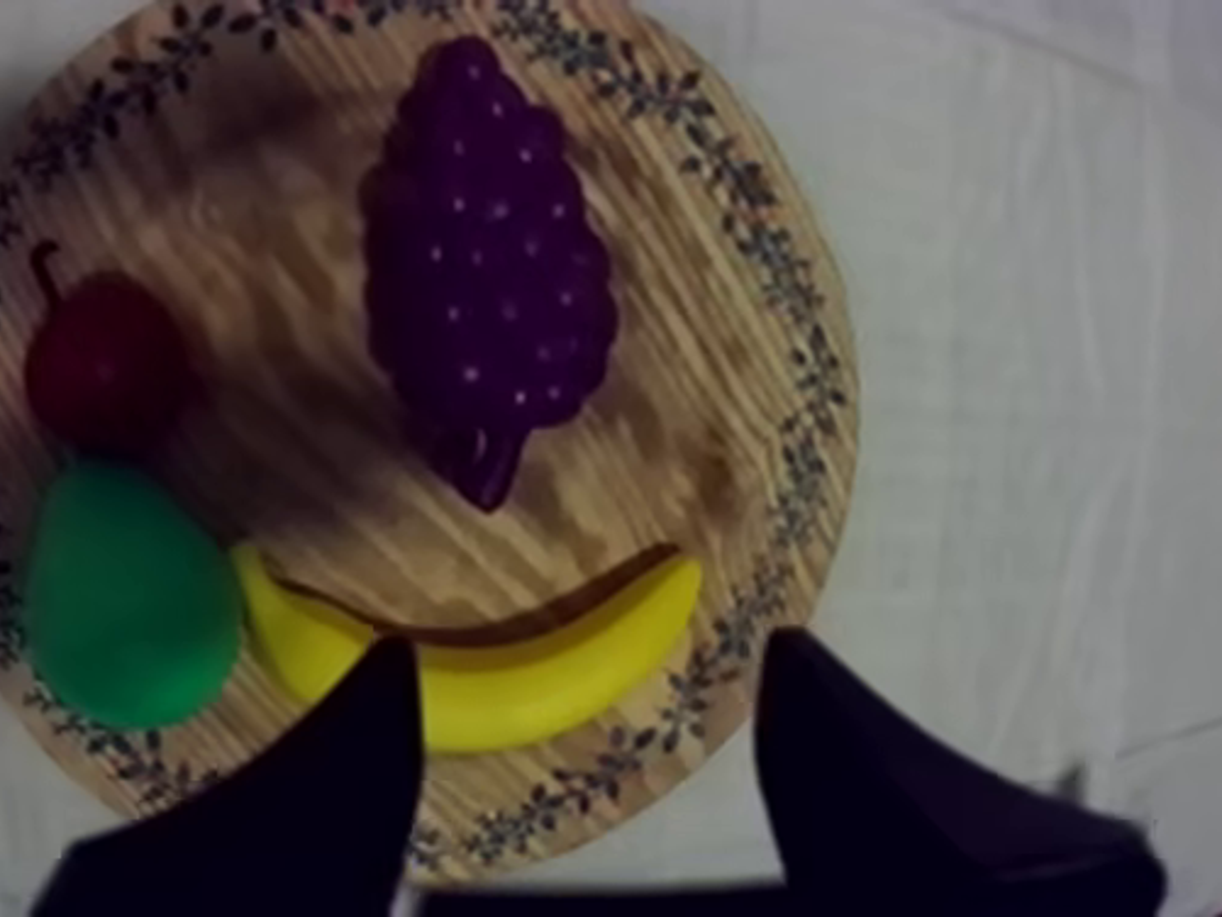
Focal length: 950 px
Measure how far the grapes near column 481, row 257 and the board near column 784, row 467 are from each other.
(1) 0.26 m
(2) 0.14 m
2
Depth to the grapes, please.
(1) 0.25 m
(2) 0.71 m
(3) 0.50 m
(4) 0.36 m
1
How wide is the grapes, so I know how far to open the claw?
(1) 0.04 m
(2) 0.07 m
2
